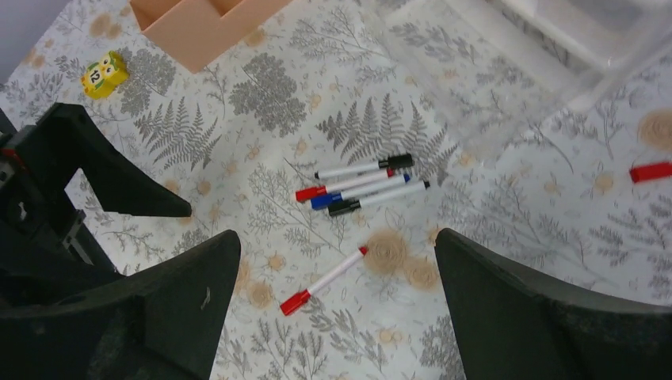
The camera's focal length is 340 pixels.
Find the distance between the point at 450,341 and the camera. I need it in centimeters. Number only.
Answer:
30.3
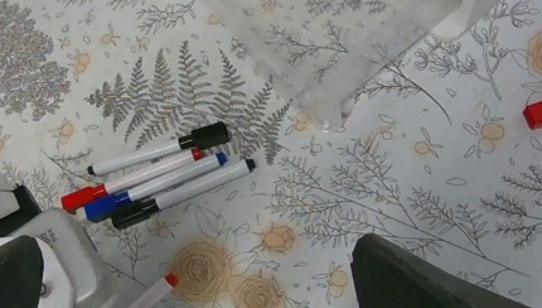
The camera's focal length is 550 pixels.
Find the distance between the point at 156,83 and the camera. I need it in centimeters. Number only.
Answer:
40.4
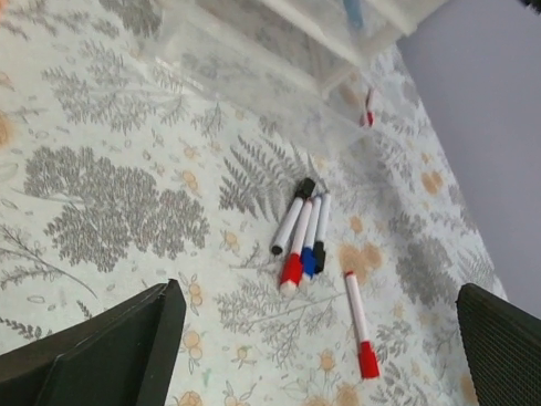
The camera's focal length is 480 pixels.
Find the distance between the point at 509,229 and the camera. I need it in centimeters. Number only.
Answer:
79.0
